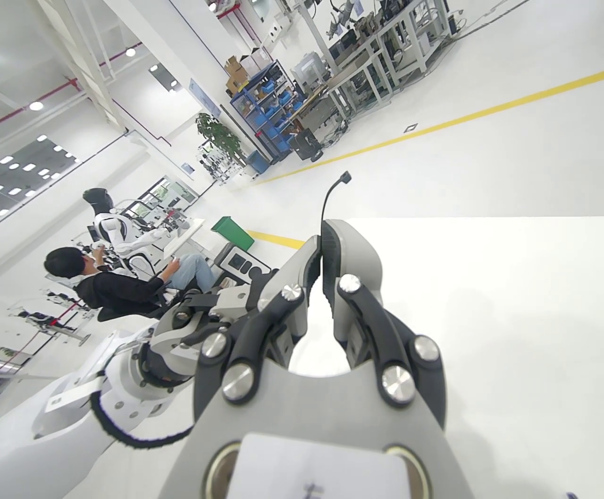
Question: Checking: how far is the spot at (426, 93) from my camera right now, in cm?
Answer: It's roughly 256.3 cm from the lens.

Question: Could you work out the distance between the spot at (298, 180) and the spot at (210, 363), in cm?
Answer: approx 341.3 cm

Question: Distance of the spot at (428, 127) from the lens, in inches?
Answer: The spot at (428, 127) sits about 79.9 in away.

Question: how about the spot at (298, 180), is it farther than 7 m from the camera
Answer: no

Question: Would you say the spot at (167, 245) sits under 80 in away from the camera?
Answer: no

